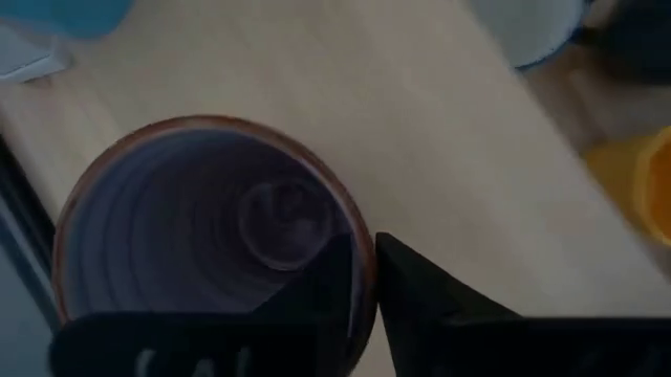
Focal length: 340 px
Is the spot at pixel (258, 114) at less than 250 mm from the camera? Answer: Yep.
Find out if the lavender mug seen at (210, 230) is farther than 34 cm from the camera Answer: Nope.
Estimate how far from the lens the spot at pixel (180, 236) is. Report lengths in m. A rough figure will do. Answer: 0.13 m.
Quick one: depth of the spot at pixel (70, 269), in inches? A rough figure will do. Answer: 4 in.
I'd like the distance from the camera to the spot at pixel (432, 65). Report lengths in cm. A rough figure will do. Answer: 18 cm.
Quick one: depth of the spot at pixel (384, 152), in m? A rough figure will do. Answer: 0.18 m.
